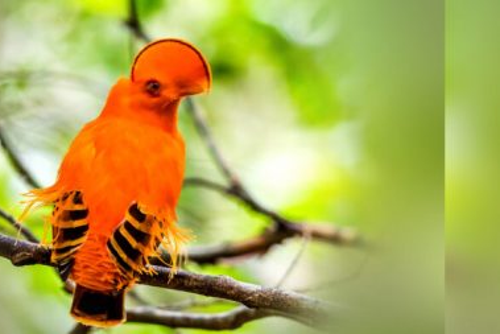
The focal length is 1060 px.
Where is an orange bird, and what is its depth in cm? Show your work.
Pixel: (123, 184)
Edges: (78, 318), (170, 41)
Apparent size = sqrt((170 - 78)^2 + (318 - 41)^2) = 292 px
True size ≈ 26.8 cm
Distance from the camera = focal length * true size / apparent size = 1060 * 26.8 / 292 = 97.3 cm
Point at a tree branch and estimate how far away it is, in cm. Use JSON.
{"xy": [170, 281], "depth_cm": 97.4}
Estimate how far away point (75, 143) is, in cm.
99.7
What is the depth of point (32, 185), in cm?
101.8
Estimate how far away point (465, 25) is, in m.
0.863
